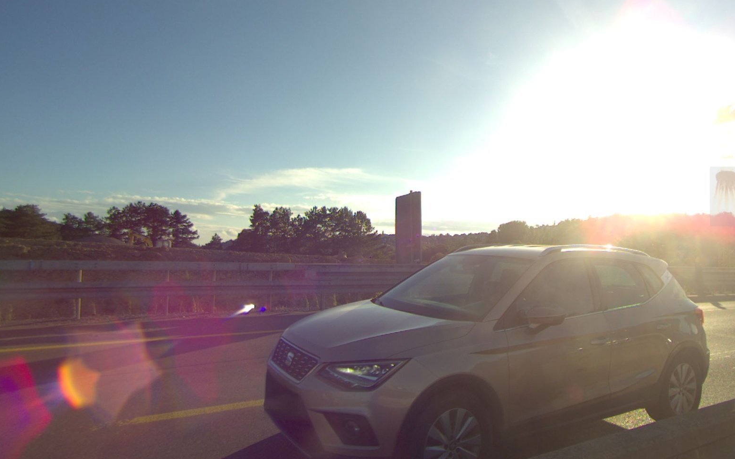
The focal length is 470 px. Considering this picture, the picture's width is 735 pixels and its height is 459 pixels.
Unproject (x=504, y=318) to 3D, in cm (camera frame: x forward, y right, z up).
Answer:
(316, 94, -59)

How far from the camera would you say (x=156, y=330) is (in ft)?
25.9

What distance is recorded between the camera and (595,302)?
3.42 metres

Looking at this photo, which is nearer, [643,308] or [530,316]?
[530,316]

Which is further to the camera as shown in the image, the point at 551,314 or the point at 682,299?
the point at 682,299

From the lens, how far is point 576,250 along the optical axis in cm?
399

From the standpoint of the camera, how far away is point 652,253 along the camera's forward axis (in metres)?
4.29

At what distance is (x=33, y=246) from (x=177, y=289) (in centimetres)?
865

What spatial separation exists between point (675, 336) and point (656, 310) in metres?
0.33

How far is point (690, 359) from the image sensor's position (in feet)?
13.2

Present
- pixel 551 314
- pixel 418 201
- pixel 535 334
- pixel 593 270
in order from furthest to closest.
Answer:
1. pixel 418 201
2. pixel 593 270
3. pixel 551 314
4. pixel 535 334

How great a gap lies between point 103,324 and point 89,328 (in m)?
0.46

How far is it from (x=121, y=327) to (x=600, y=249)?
301 inches

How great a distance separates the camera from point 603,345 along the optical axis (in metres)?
3.43

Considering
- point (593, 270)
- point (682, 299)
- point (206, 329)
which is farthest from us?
point (206, 329)

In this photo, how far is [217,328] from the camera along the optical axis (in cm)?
823

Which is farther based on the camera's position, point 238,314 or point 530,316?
point 238,314

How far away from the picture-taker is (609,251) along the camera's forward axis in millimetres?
3892

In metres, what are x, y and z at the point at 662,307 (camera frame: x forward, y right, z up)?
(3.88, 2.51, -0.63)

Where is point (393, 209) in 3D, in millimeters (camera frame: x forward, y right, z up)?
(14400, 814, 599)

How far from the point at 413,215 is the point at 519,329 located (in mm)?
10344

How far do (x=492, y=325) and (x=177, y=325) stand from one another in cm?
671

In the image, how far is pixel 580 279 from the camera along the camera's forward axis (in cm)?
366
